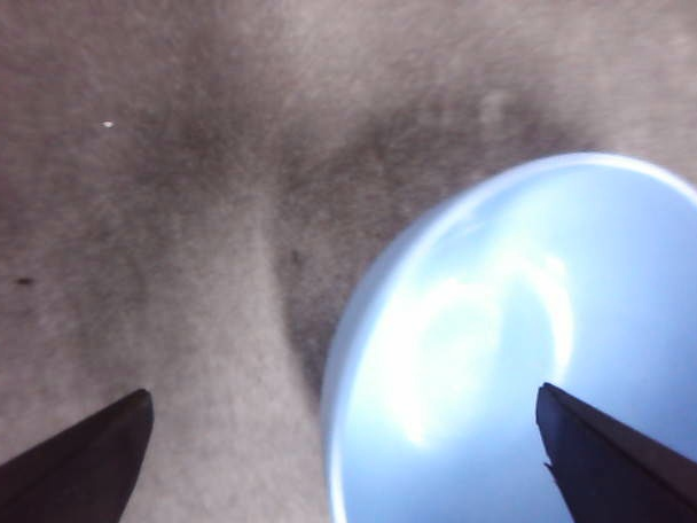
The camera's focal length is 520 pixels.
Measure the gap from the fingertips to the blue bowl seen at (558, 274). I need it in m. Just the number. 0.099
